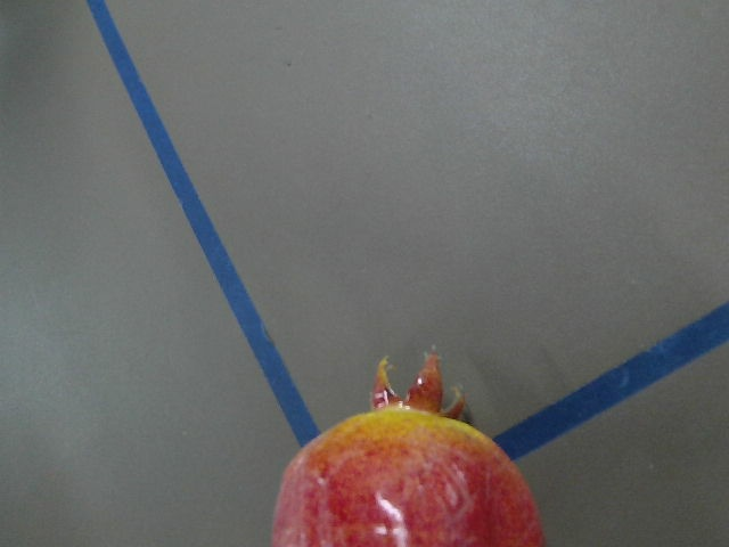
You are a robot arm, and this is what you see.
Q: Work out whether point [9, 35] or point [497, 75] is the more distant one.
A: point [9, 35]
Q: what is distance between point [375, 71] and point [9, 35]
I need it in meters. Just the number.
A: 0.246
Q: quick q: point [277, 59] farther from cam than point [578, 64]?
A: yes
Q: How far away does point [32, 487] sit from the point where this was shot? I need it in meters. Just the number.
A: 0.252
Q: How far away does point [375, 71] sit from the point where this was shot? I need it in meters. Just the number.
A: 0.224
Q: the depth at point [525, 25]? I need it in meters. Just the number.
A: 0.204
